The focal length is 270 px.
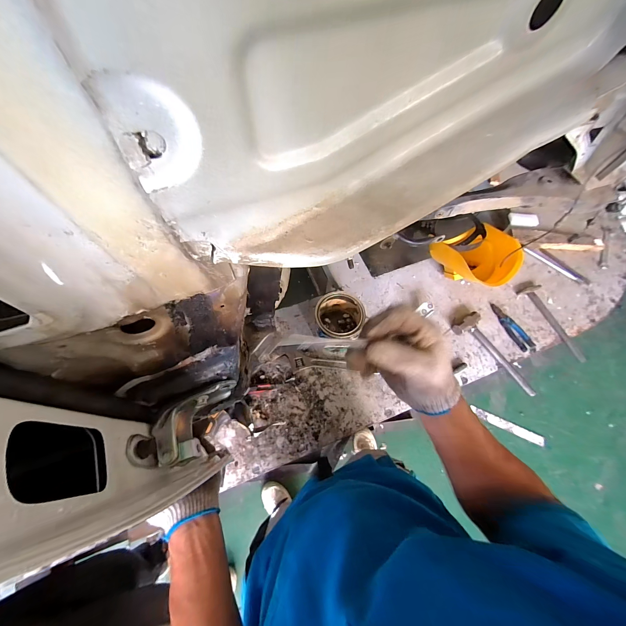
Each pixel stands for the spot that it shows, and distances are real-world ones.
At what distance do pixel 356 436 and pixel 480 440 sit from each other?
105.8 centimetres

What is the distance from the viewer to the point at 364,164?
0.401 feet

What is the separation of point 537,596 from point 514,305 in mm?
1102

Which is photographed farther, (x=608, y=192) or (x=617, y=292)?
(x=617, y=292)

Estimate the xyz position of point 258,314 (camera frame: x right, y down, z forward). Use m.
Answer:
(-0.081, 0.002, 0.397)

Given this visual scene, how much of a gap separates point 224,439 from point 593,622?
83.9cm

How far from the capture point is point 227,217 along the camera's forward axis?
119 mm

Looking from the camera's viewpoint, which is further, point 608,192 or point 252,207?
point 608,192

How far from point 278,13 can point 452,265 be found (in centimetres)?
107.0

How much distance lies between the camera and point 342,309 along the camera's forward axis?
1.000m

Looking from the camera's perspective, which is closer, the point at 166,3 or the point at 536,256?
the point at 166,3

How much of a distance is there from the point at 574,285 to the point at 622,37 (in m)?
1.401

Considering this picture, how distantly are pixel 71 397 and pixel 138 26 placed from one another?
0.742 ft

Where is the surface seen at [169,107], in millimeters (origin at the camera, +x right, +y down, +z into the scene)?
(-42, -60, 78)

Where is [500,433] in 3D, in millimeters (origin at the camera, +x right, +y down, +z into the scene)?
(953, 614, 1373)

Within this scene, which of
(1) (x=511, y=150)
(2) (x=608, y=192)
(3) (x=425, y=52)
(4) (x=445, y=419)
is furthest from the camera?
(2) (x=608, y=192)

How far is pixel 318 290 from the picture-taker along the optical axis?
1628mm

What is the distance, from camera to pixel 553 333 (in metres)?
1.006

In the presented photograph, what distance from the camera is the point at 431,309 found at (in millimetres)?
997

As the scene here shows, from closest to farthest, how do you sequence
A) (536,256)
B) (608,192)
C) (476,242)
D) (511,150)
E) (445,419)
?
(511,150), (445,419), (608,192), (476,242), (536,256)

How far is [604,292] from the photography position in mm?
1105

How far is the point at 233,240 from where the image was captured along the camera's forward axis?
0.427 ft

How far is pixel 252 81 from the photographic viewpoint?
81mm
